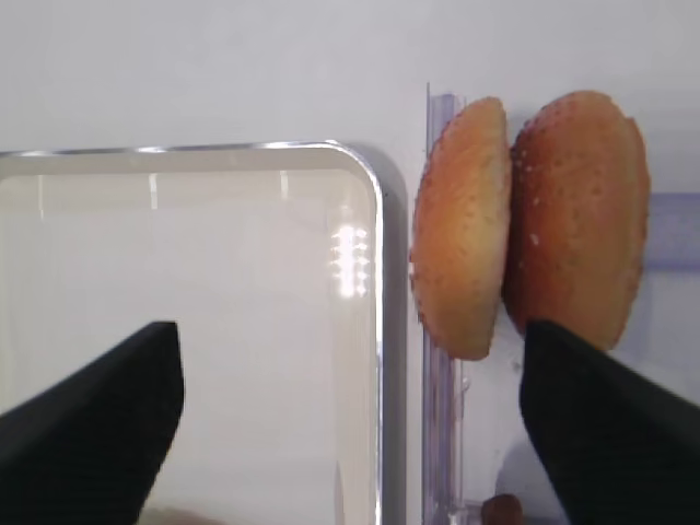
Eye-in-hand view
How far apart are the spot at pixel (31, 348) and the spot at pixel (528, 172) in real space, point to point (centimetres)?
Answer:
29.3
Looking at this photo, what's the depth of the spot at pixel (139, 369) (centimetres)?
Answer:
10.0
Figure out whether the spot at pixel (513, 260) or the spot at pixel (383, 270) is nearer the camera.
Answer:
spot at pixel (513, 260)
